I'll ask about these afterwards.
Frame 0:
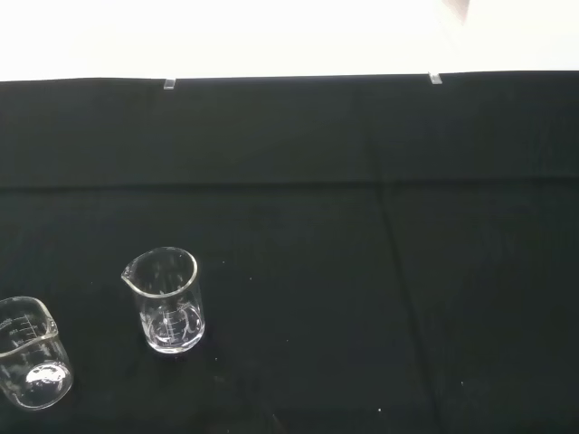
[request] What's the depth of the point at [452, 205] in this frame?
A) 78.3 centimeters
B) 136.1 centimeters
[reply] A
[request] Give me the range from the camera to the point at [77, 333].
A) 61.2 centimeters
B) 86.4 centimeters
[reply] A
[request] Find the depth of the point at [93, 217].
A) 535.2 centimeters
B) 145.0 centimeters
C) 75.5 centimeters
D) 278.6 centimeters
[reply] C
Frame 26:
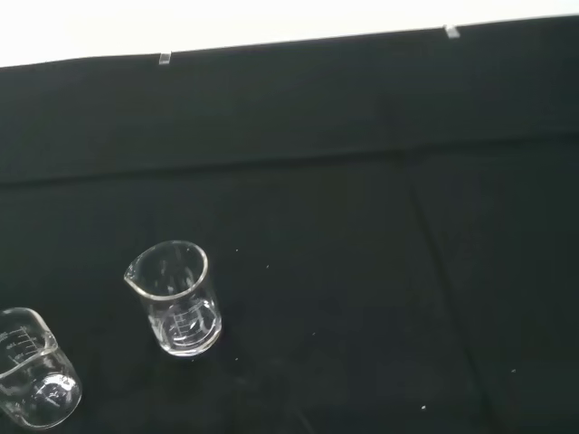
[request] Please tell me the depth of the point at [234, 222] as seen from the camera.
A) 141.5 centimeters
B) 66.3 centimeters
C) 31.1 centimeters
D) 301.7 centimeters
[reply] B
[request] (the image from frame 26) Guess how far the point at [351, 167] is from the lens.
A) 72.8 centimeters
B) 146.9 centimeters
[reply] A
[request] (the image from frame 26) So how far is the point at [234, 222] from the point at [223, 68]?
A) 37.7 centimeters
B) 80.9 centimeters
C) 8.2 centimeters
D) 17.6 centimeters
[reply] A
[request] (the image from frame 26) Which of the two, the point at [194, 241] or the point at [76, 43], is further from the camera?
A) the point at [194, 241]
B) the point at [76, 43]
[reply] B
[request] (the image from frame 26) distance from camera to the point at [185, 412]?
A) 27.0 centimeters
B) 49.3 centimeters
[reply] B
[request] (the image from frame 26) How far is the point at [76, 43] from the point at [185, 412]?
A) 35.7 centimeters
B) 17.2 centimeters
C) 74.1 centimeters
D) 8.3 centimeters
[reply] C
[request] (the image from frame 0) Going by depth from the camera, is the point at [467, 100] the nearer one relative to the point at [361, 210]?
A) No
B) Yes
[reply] A
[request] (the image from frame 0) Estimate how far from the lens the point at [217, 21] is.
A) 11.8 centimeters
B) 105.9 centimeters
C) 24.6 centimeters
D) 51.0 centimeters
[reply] B
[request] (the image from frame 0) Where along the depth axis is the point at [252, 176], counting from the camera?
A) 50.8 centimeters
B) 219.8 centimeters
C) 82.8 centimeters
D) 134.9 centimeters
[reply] C
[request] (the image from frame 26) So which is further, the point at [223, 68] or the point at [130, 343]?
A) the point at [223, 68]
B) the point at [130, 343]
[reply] A
